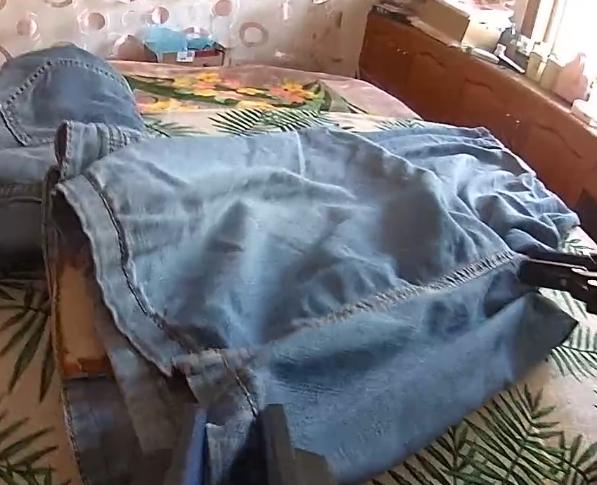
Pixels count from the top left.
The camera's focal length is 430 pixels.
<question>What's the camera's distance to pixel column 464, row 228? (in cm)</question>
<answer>27.4 cm</answer>
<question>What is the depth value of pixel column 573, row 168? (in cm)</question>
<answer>124.6 cm</answer>
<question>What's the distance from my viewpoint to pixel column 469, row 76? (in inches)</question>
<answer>62.9 in</answer>
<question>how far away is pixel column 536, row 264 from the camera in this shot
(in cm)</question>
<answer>26.9 cm</answer>
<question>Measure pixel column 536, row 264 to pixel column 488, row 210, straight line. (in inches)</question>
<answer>4.3 in</answer>
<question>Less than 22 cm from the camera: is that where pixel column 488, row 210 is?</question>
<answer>No</answer>
